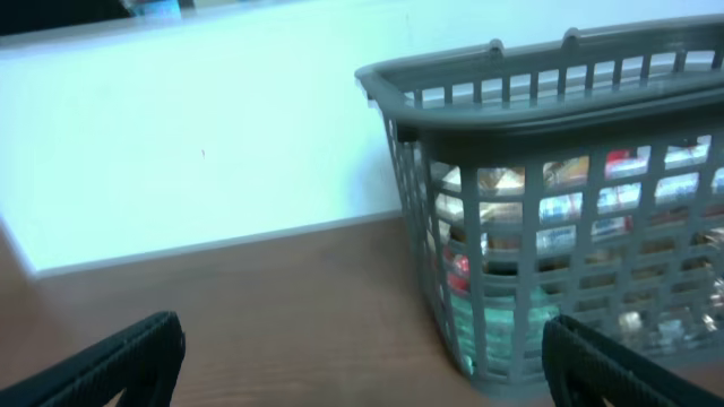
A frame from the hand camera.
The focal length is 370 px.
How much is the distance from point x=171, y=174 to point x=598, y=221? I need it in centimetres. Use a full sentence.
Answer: A straight line from point x=171, y=174 to point x=598, y=221 would be 61.2 cm long.
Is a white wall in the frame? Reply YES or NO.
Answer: YES
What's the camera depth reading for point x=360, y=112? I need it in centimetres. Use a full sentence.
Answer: Point x=360, y=112 has a depth from the camera of 59.4 cm.
